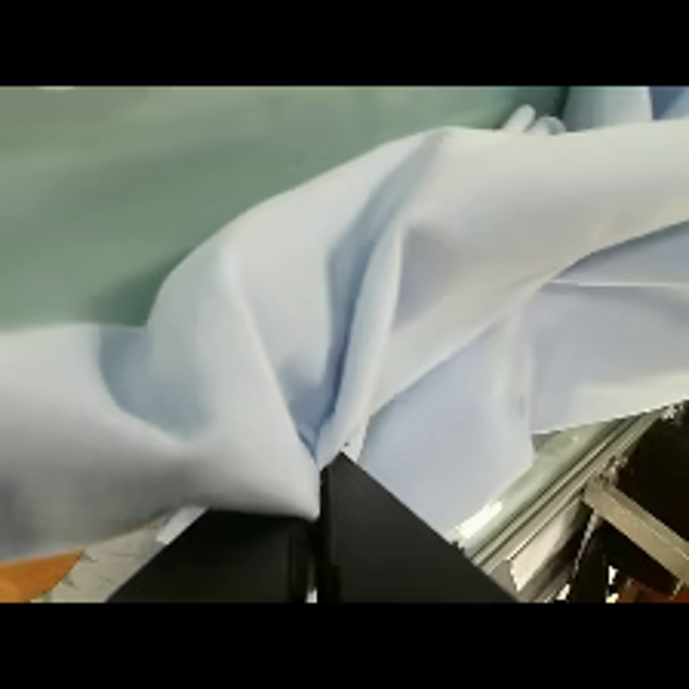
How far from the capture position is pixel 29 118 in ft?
0.474

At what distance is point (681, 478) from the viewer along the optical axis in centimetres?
59.0

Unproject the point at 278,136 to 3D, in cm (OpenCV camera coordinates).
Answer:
(-1.1, -5.8, 19.4)

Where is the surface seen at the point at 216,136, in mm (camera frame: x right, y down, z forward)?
(-25, -54, 180)

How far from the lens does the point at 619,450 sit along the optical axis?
599mm

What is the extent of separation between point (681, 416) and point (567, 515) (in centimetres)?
15.0

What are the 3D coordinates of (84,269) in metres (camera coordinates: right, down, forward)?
(-0.053, -0.020, 0.167)

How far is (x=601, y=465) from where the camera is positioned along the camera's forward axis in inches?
22.80

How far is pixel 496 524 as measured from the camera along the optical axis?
473 mm

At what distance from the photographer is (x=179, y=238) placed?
0.183 m

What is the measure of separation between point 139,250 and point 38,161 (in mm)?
33

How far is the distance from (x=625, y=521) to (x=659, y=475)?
0.223 feet

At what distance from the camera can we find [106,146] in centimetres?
16.0

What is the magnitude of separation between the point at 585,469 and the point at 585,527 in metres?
0.116

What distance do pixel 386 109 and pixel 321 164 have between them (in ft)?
0.096

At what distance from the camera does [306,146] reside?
20.2 cm

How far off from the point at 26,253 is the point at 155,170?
3.6cm

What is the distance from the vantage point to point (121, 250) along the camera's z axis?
0.172 meters
